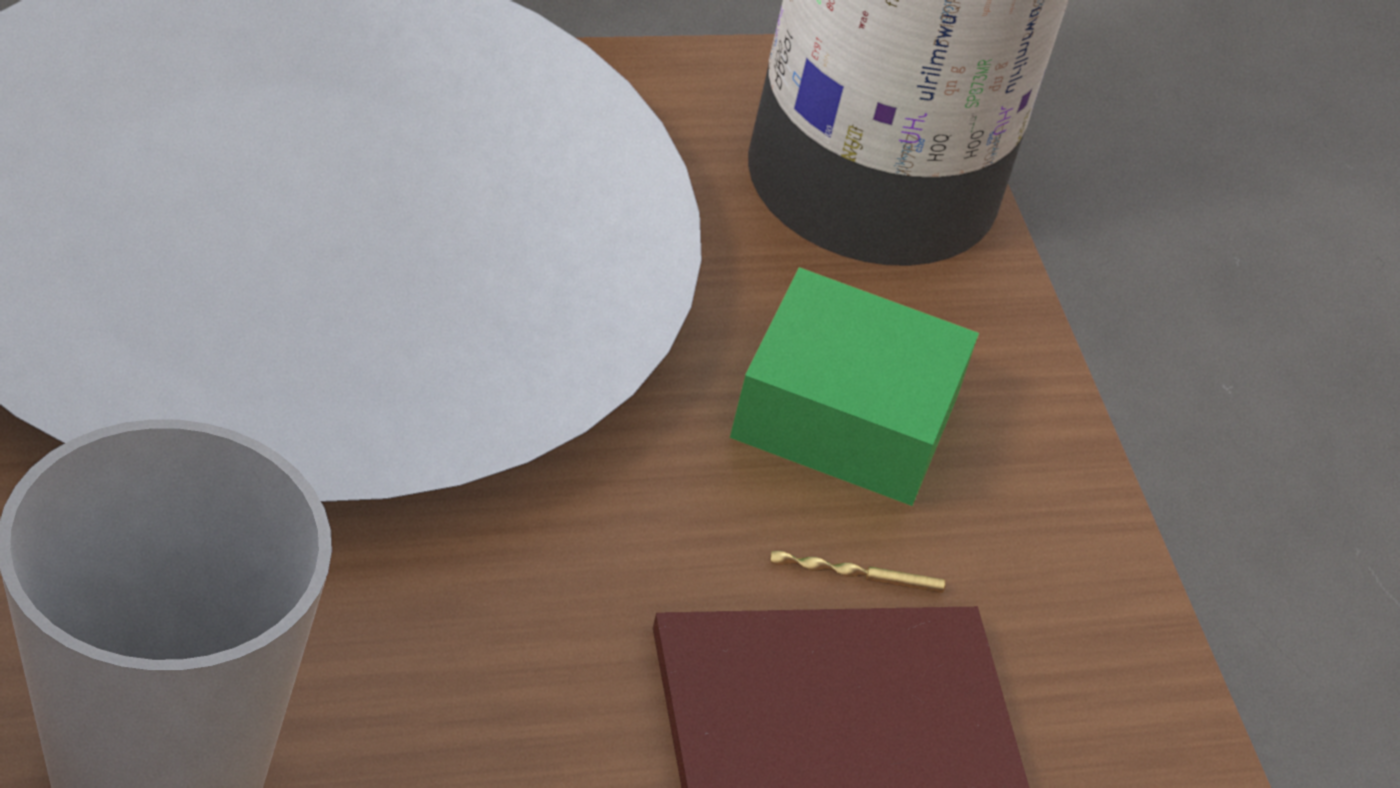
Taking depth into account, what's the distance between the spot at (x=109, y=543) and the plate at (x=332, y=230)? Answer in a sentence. That's roughly 19.8 cm.
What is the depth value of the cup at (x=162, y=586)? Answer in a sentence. The cup at (x=162, y=586) sits about 70.3 cm away.
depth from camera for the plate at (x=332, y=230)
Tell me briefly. Roughly 86.1 cm.
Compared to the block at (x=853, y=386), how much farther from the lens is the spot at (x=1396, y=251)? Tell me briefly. Looks like 13.1 cm.
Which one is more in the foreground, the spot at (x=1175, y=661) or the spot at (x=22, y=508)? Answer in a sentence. That would be the spot at (x=22, y=508).
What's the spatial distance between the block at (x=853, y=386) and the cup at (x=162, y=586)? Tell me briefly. 22.3 cm or so.
